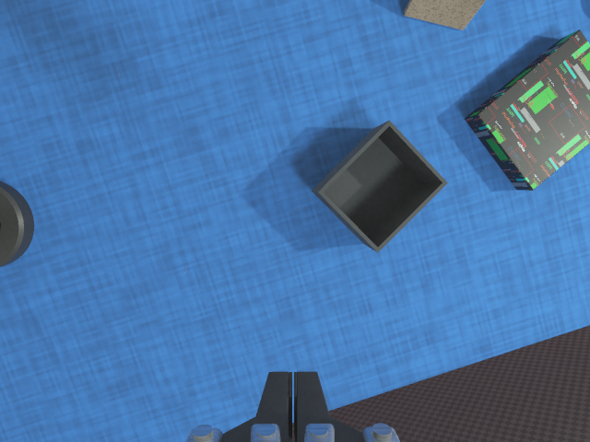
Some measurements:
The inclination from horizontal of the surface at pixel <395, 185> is 0 deg.
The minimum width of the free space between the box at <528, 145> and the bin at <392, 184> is 2.9 in.
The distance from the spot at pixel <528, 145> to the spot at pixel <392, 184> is 5.5 in.
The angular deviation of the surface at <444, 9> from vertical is 21 deg.
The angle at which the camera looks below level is 83 deg.
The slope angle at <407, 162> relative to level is 89 deg.
